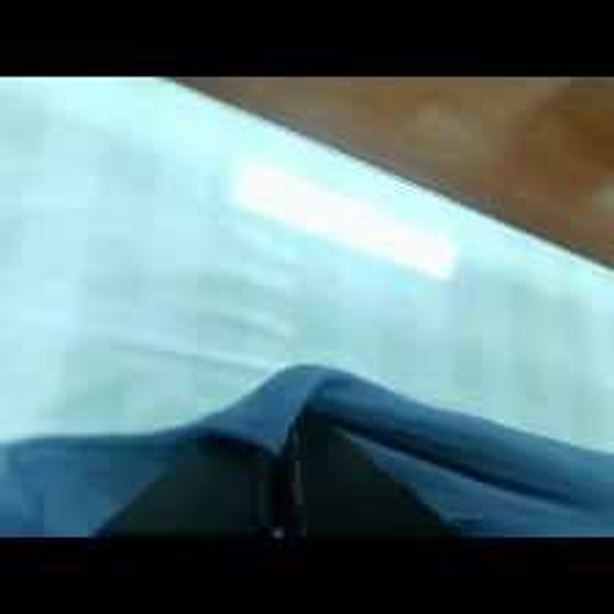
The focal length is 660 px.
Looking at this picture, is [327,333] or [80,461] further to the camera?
[327,333]

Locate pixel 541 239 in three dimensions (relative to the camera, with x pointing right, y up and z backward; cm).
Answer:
(26.6, 8.1, -68.6)

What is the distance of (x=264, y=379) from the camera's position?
46.0cm

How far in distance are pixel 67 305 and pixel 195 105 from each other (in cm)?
19.7

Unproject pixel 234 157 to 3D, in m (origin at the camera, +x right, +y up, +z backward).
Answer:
(-0.040, 0.125, -0.512)

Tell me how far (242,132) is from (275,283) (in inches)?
5.04

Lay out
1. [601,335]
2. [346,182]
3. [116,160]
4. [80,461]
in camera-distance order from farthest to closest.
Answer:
[601,335]
[346,182]
[116,160]
[80,461]

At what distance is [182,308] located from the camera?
445 millimetres

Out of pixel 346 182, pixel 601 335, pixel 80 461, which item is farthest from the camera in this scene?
pixel 601 335

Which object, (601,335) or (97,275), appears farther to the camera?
(601,335)

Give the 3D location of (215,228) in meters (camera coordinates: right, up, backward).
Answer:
(-0.052, 0.065, -0.480)

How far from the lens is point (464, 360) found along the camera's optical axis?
571mm

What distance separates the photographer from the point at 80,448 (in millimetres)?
378

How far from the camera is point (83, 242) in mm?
422

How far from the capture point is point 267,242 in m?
0.500

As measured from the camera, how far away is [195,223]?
0.473 metres

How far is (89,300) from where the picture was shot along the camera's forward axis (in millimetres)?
411

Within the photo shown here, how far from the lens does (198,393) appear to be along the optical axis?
42.9cm

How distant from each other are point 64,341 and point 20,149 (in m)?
0.130

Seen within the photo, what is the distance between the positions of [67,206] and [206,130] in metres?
0.136

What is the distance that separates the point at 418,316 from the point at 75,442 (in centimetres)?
30.3

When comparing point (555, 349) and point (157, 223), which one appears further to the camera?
point (555, 349)

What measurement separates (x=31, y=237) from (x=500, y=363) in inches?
16.05
